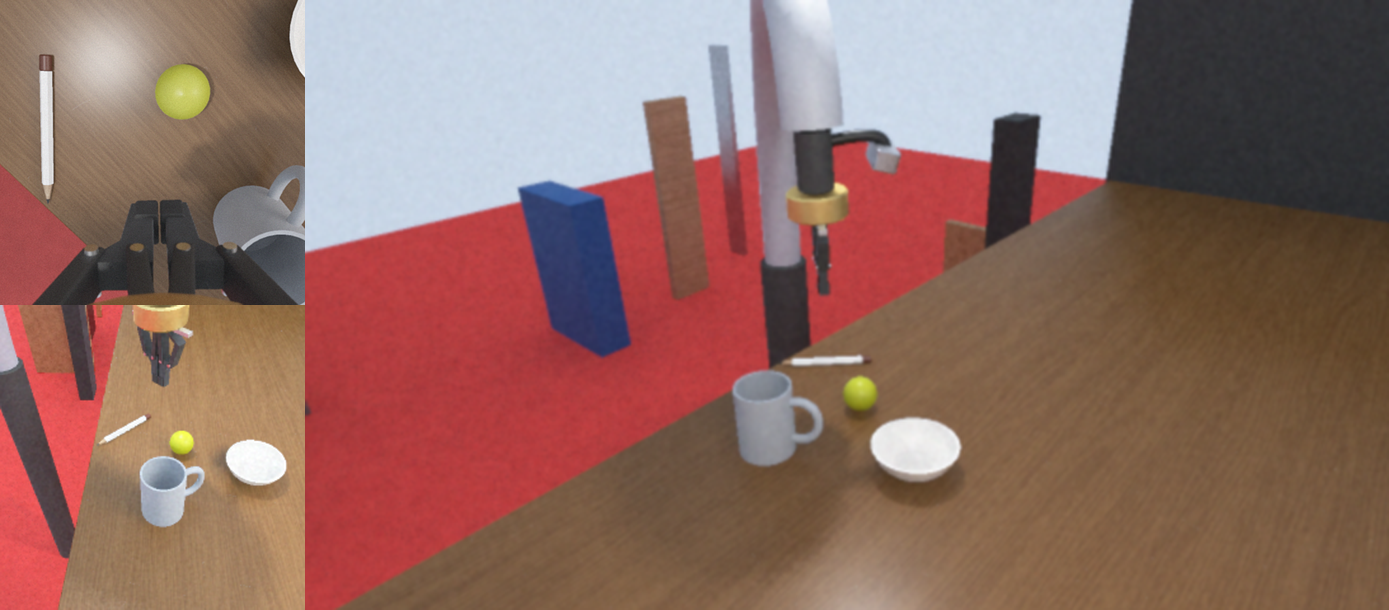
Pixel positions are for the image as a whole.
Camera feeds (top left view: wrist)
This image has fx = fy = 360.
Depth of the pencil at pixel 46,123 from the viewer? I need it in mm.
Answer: 303 mm
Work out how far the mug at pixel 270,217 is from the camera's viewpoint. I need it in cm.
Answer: 26.0 cm
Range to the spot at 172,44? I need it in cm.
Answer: 29.3 cm
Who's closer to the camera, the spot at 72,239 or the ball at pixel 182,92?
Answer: the ball at pixel 182,92
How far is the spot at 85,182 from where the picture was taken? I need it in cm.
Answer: 32.7 cm
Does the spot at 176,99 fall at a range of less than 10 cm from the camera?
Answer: no
